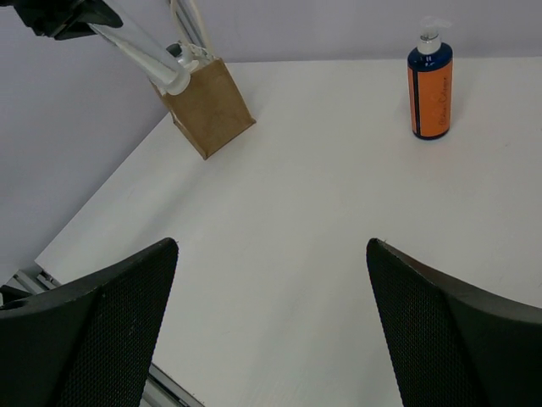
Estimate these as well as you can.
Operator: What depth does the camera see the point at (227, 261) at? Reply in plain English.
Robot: The distance from the camera to the point at (227, 261) is 52.4 cm.
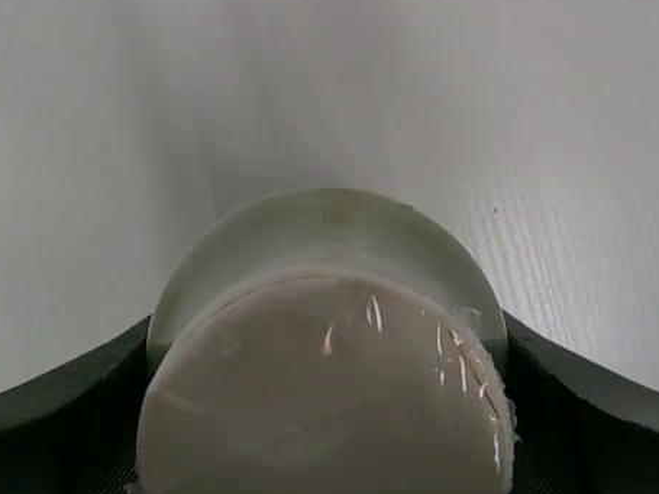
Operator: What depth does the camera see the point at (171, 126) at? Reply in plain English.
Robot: The distance from the camera to the point at (171, 126) is 22.8 cm.
